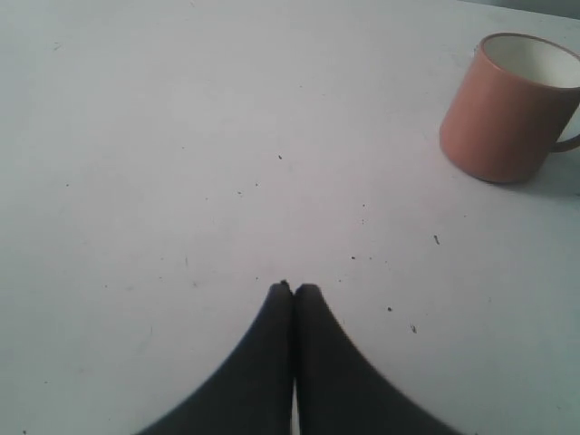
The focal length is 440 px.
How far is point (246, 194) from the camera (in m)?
0.309
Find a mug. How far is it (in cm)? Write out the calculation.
Pixel: (517, 101)
Endpoints: (489, 180), (553, 43)
Apparent size = √((553 − 489)² + (180 − 43)²) = 151 px
Actual size ≈ 11.4 cm
Depth = focal length × actual size ÷ apparent size = 440 × 11.4 ÷ 151 = 33.2 cm
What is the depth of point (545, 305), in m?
0.270
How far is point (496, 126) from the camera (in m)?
0.321
